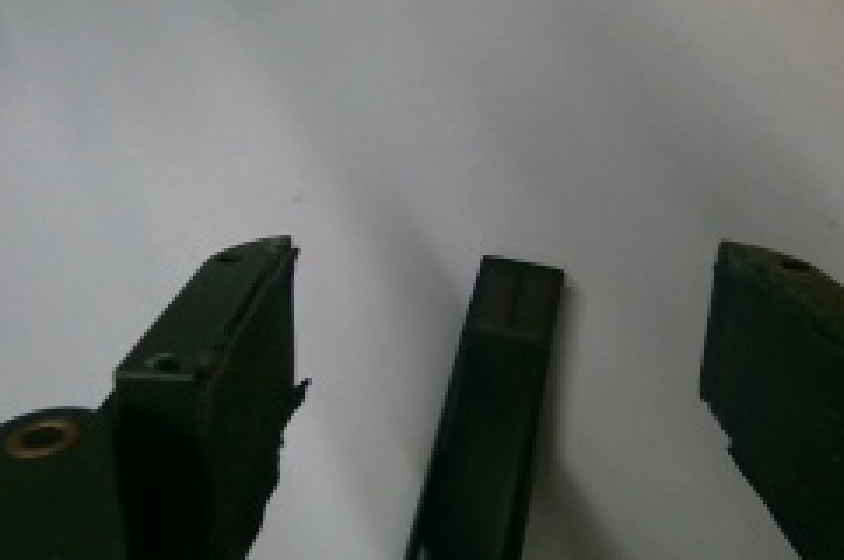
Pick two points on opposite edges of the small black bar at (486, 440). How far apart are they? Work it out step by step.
Real size ~ 1.6 cm
Endpoints: (440, 430), (533, 451)
Apparent size = sqrt((533 - 440)**2 + (451 - 430)**2) = 95 px
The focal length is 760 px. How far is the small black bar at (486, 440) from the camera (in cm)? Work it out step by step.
Depth = focal length * real size / apparent size = 760 * 1.6 / 95 = 12.8 cm
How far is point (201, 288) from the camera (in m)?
0.085
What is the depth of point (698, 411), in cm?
13.6
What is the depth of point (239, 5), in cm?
18.5
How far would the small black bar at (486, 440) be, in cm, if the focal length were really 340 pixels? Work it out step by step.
Depth = focal length * real size / apparent size = 340 * 1.6 / 95 = 5.7 cm
